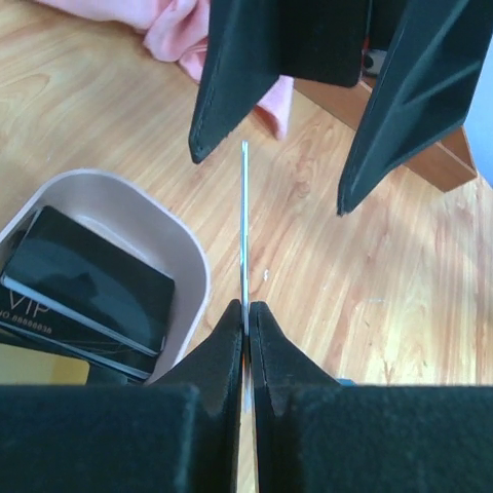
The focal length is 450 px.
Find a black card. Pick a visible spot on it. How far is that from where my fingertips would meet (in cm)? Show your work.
Where the fingertips would meet: pixel (250, 306), depth: about 14.9 cm
Black card: pixel (70, 271), depth: about 22.3 cm
Forward = object depth - fingertip depth = 22.3 - 14.9 = 7.4 cm
Right of the fingertips: about -9.1 cm
Down from the fingertips: about -0.8 cm
Total distance = sqrt(forward^2 + right^2 + down^2) = sqrt(7.4^2 + (-9.1)^2 + (-0.8)^2) = 11.8 cm
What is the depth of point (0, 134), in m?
0.250
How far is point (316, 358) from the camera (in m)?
0.343
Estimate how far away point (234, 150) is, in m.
0.374
